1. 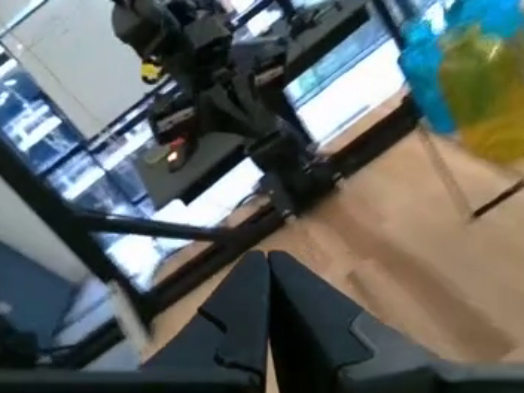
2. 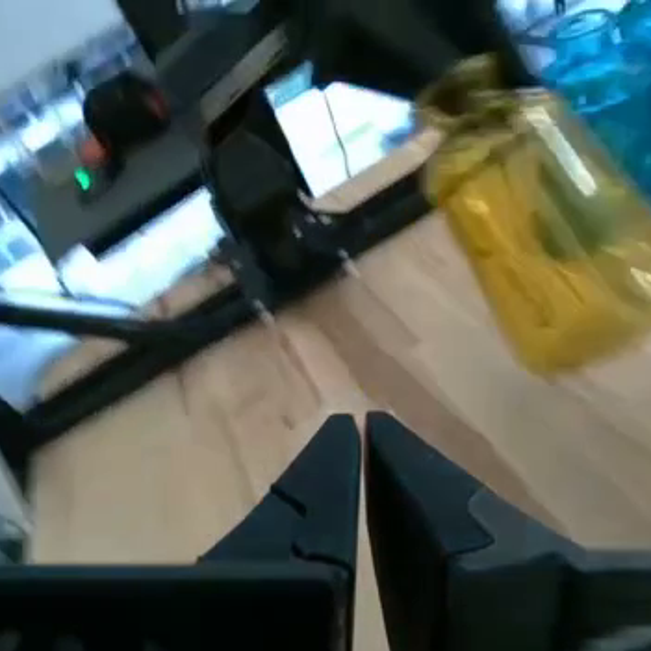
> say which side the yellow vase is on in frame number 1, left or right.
right
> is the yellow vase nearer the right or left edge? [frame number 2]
right
